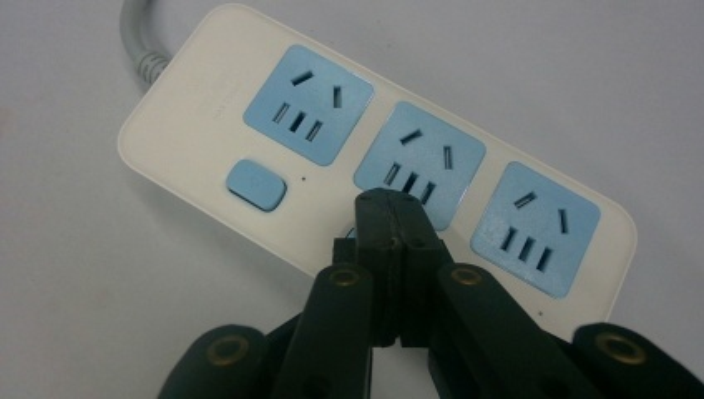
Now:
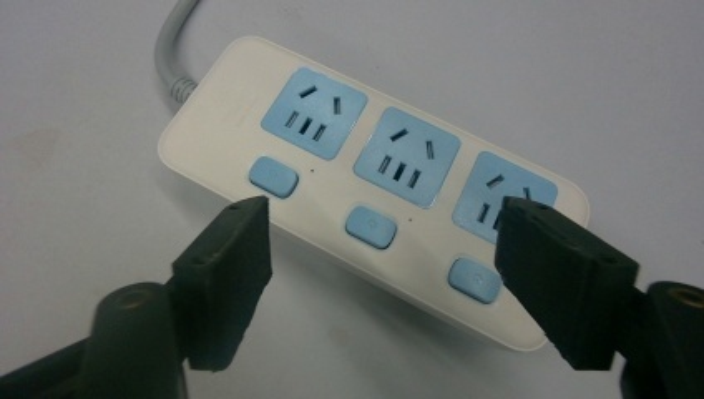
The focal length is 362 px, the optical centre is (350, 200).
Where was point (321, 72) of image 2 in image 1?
[319, 53]
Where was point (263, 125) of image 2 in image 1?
[245, 119]
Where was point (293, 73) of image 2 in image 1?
[284, 54]
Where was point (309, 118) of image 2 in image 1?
[302, 112]
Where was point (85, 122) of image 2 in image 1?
[40, 100]
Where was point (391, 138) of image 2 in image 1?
[401, 141]
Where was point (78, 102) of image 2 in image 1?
[32, 75]
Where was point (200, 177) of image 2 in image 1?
[167, 181]
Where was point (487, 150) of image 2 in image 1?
[517, 160]
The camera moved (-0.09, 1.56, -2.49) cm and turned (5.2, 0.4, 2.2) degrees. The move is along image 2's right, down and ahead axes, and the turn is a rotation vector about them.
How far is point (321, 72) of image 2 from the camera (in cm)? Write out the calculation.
Match in image 1: (319, 53)
Lens distortion: small
Without the rotation = (319, 53) rotated by (-5.2, -0.4, -2.2) degrees = (313, 91)
Shift in y = 91 - 72 = 19 px
Pixels from centre = 91 - 200 = -109 px
Depth = (focal length × move down - pixels from centre × move ahead) / shift = (362 × 1.56 - (-109) × (-2.49)) / 19 = (564.72 - 271.41) / 19 = 293.31 / 19 = 15.4 cm
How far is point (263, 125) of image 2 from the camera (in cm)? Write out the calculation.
Match in image 1: (245, 119)
Lens distortion: small
Without the rotation = (245, 119) rotated by (-5.2, -0.4, -2.2) degrees = (242, 157)
Shift in y = 157 - 125 = 32 px
Pixels from centre = 157 - 200 = -43 px
Depth = (focal length × move down - pixels from centre × move ahead) / shift = (362 × 1.56 - (-43) × (-2.49)) / 32 = (564.72 - 107.07) / 32 = 457.65 / 32 = 14.3 cm
